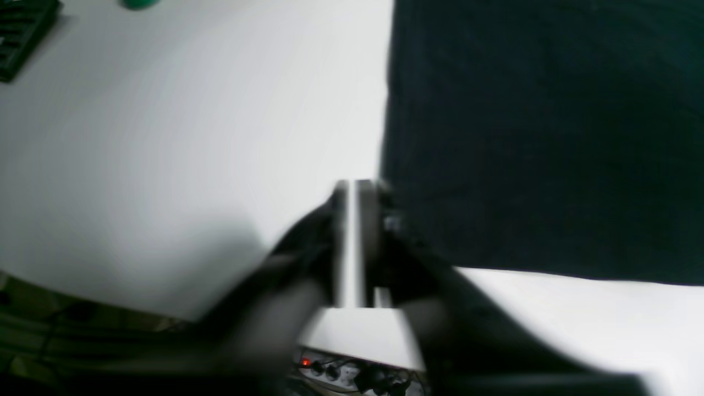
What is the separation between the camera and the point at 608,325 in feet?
0.580

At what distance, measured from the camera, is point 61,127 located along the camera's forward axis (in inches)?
12.68

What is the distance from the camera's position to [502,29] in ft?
0.948

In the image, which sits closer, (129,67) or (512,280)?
(512,280)

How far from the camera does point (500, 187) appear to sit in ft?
0.734

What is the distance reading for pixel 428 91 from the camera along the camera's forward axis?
0.272 m

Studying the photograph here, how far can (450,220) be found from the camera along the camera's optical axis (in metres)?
0.220

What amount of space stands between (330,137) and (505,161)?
0.480 ft

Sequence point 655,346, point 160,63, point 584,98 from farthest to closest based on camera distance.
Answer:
point 160,63, point 584,98, point 655,346

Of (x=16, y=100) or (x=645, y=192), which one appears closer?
(x=645, y=192)

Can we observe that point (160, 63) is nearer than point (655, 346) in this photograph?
No

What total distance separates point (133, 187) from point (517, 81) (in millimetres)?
367

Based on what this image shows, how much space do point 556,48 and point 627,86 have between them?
0.067m

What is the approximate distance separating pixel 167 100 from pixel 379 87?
0.229 metres

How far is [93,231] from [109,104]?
0.504 feet

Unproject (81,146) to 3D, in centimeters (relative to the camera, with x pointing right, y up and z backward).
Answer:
(-29.1, 5.7, -31.0)

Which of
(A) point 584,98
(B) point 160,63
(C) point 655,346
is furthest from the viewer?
(B) point 160,63

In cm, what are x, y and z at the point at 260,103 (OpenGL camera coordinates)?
(-9.8, 9.8, -30.1)

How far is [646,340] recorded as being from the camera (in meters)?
0.170

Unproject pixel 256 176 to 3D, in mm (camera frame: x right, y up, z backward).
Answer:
(-91, 22, -266)

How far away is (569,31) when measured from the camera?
0.275 m

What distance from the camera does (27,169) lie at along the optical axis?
1.004 feet

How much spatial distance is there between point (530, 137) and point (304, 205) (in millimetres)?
189
